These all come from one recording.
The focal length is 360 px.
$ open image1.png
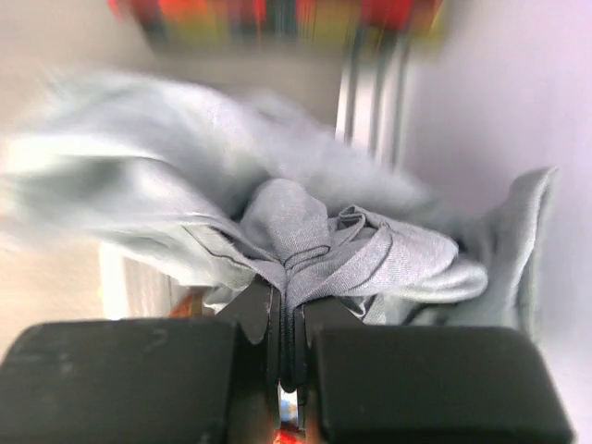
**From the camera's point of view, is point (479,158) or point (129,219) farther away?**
The more distant is point (479,158).

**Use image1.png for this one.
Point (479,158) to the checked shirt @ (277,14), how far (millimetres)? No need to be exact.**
Straight line: 205mm.

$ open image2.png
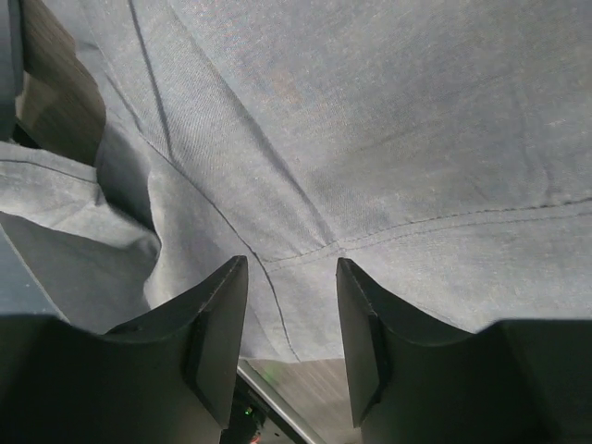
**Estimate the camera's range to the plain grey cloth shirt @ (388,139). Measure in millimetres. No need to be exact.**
It's about 165mm away.

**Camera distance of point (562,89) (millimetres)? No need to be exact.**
That's 129mm.

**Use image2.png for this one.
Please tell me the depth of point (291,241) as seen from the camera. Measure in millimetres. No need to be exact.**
The depth is 227mm.

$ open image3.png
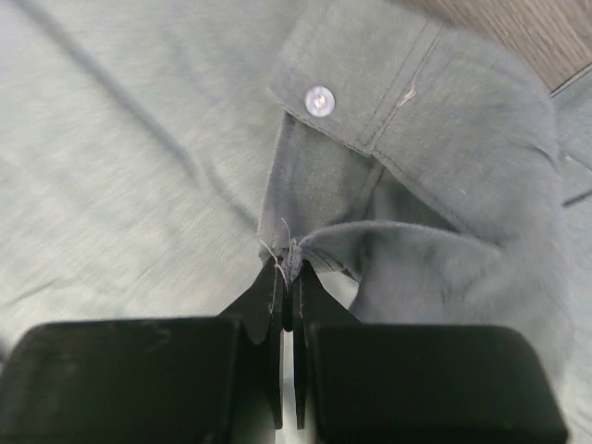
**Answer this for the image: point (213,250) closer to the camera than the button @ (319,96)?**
no

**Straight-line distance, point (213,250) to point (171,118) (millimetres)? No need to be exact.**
It's about 69mm.

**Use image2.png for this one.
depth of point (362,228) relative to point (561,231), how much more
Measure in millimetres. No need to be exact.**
Point (362,228) sits 42mm further back.

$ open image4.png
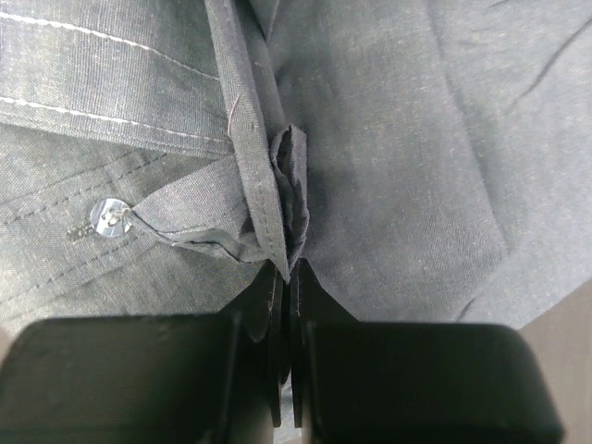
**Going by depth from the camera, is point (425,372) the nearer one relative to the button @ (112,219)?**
yes

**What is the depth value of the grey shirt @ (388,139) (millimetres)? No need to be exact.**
141mm, roughly.

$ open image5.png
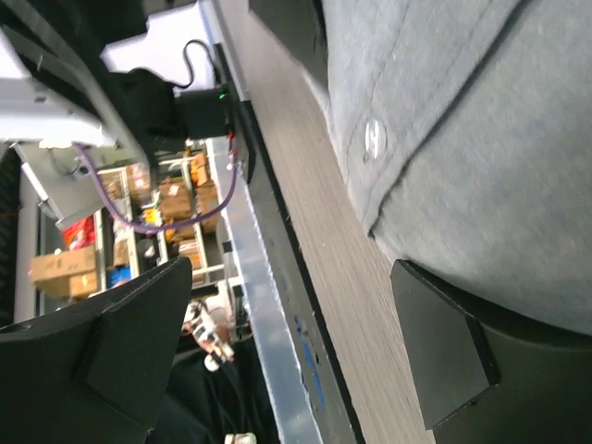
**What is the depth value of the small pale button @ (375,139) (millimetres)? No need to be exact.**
128mm or so.

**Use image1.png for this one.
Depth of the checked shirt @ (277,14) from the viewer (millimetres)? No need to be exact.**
298mm, roughly.

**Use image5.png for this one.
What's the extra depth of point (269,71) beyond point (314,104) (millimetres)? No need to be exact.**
Approximately 78mm.

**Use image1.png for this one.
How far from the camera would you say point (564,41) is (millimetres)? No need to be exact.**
It's about 228mm away.

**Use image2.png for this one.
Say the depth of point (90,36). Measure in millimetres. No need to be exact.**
The camera is 198mm from point (90,36).

